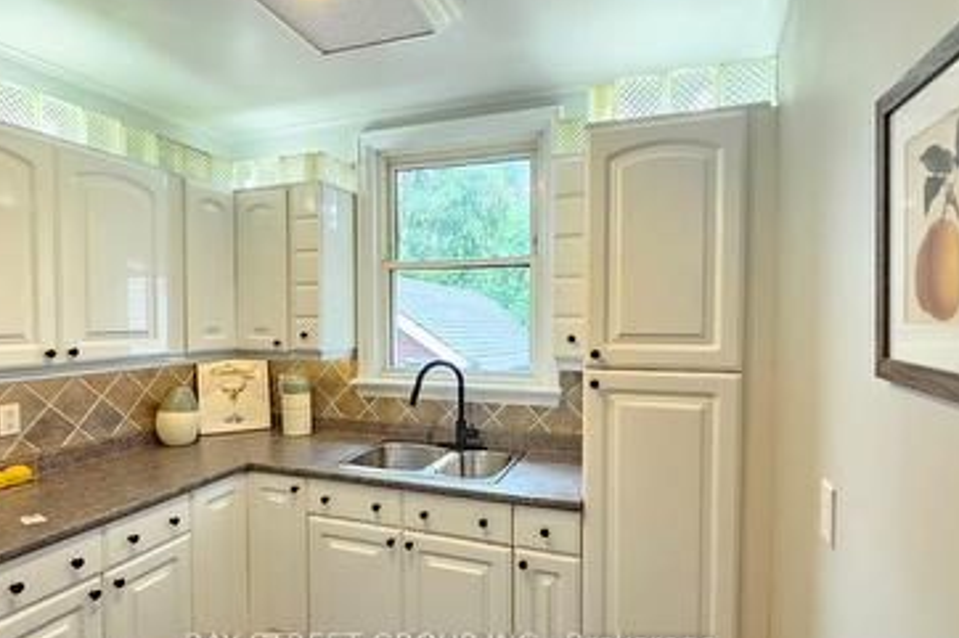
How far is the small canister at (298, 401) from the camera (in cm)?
283.8
